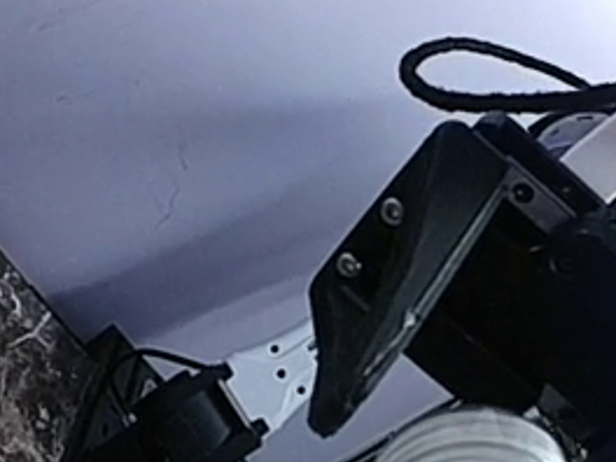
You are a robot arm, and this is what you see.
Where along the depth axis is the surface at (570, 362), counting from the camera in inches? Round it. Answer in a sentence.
The estimated depth of the surface at (570, 362) from the camera is 8 inches.
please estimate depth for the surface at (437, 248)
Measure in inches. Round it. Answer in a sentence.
The range from the camera to the surface at (437, 248) is 7 inches.
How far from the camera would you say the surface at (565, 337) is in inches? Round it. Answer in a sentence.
The camera sees the surface at (565, 337) at a depth of 8 inches.
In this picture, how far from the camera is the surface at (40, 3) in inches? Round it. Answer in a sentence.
From where the picture was taken, the surface at (40, 3) is about 27 inches away.
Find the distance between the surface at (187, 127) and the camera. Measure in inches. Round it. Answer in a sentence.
The depth of the surface at (187, 127) is 29 inches.
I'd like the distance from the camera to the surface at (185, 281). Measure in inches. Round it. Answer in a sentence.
The surface at (185, 281) appears at a camera distance of 31 inches.
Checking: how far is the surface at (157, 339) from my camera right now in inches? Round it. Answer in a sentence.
The camera is separated from the surface at (157, 339) by 31 inches.
